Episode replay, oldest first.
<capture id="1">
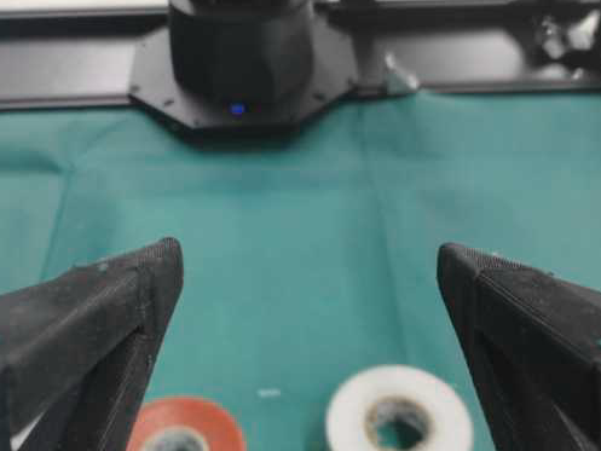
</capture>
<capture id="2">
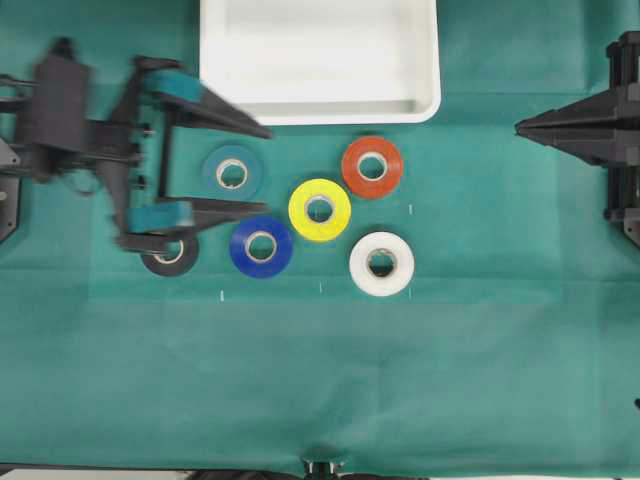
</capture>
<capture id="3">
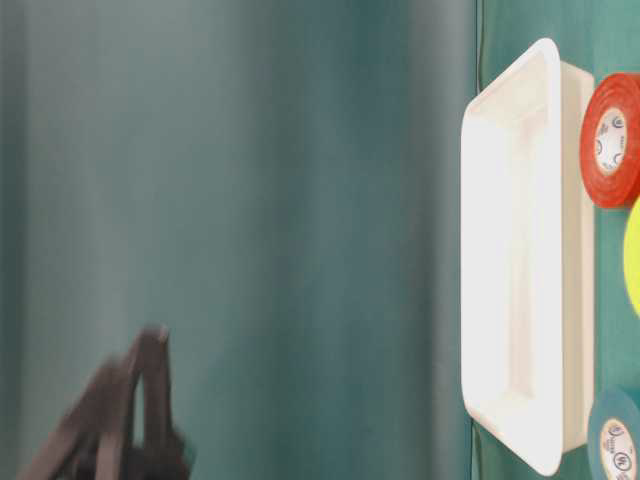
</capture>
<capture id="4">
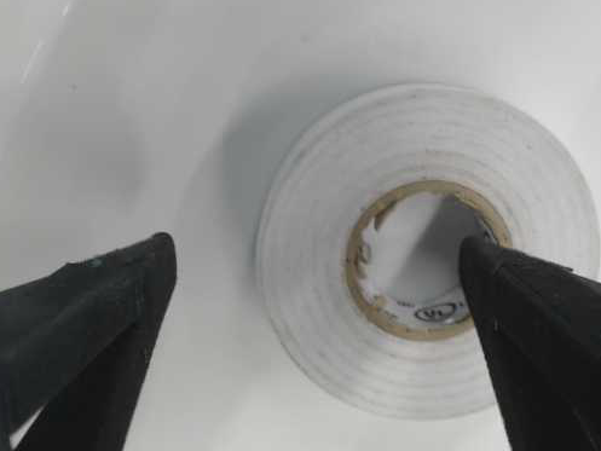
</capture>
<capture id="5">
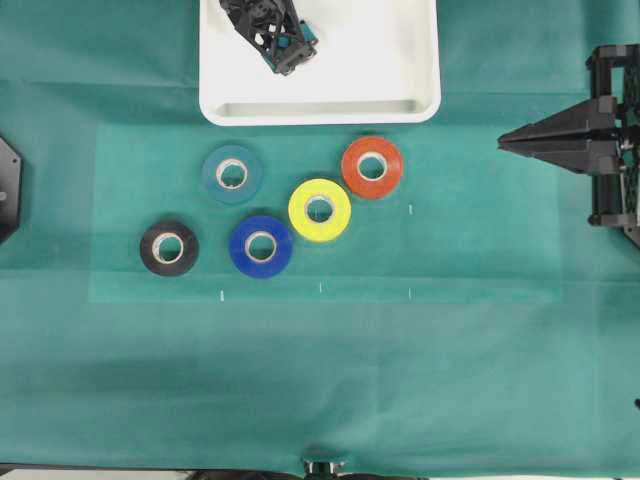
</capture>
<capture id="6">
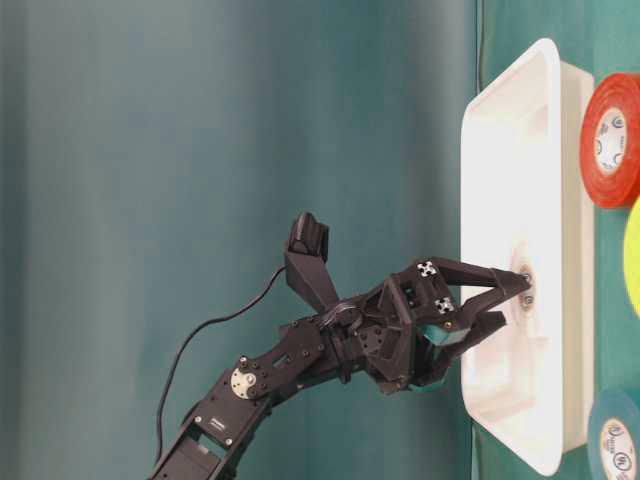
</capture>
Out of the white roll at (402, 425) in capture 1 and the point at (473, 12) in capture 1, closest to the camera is the white roll at (402, 425) in capture 1.
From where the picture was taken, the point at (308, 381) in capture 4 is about 190 millimetres away.
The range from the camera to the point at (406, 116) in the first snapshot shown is 666 millimetres.
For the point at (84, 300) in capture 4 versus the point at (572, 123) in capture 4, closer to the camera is the point at (84, 300) in capture 4.
